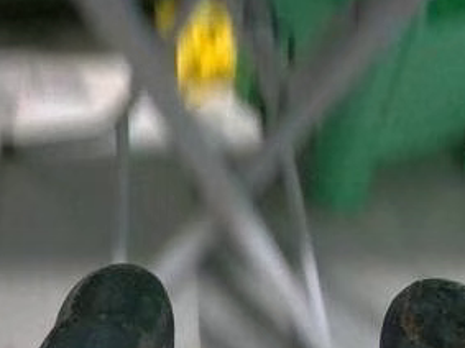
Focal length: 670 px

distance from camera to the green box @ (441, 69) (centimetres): 94.3
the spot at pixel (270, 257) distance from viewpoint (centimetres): 64.1
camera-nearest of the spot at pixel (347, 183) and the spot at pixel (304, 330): spot at pixel (304, 330)
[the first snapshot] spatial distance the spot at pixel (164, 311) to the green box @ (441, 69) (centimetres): 91.8
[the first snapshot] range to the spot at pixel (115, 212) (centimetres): 96.6
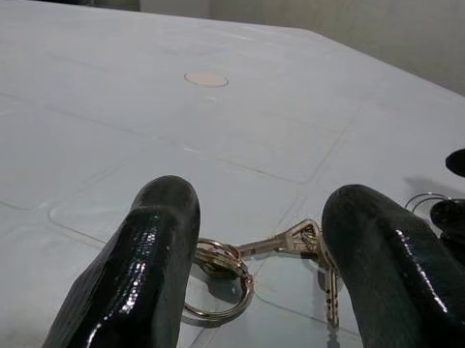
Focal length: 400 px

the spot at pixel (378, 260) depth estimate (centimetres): 7.4
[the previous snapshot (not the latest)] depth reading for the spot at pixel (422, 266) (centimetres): 95.4
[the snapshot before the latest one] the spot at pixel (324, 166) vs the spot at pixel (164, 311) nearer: spot at pixel (164, 311)
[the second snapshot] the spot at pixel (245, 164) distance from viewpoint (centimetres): 29.2
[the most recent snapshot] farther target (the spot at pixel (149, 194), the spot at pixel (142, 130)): spot at pixel (142, 130)
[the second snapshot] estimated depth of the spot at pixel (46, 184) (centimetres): 23.4
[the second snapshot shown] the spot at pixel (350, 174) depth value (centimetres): 30.5
